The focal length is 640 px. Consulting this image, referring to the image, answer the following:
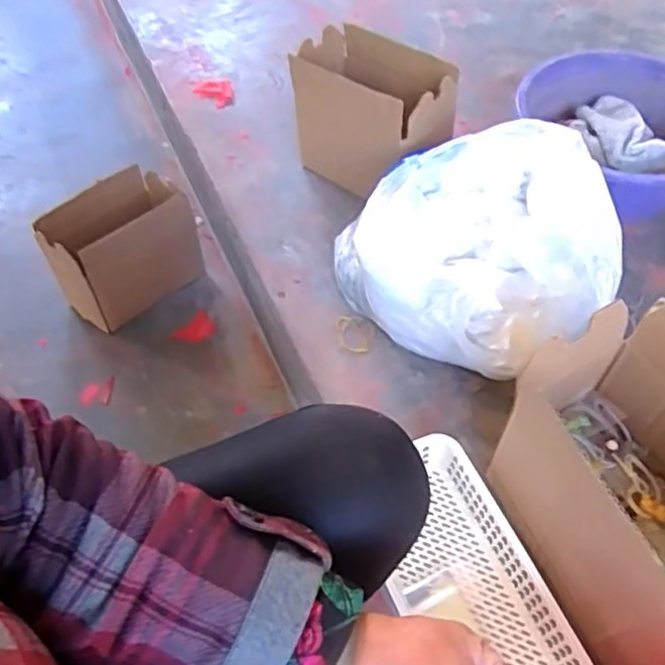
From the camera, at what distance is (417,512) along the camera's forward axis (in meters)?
0.437

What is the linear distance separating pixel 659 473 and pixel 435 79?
0.537 meters

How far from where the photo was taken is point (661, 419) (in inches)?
22.92

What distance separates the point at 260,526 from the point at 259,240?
0.601 m

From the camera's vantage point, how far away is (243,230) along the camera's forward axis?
35.94 inches

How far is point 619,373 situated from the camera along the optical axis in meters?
0.607

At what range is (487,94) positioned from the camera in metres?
1.018

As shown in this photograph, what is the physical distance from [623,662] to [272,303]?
21.43 inches

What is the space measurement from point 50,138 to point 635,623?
139.1 cm

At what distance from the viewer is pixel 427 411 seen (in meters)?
0.727

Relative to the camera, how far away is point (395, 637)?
0.338m

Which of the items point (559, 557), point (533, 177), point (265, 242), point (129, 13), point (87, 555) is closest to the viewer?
point (87, 555)

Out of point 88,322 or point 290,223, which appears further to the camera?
point 88,322

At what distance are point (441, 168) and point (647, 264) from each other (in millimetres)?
306

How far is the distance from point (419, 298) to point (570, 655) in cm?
35.9

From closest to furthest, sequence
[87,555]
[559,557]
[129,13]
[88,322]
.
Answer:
[87,555] → [559,557] → [88,322] → [129,13]

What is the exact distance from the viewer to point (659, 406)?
579 millimetres

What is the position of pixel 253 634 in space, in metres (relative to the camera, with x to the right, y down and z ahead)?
(-0.040, 0.153, 0.323)

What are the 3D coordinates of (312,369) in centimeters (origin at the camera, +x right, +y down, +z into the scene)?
(-2.4, 4.4, 76.4)

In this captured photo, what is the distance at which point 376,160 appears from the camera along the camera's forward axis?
85.1 cm

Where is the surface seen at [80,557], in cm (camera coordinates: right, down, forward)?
(-12.8, 11.4, 32.2)

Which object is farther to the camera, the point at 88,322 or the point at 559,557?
the point at 88,322
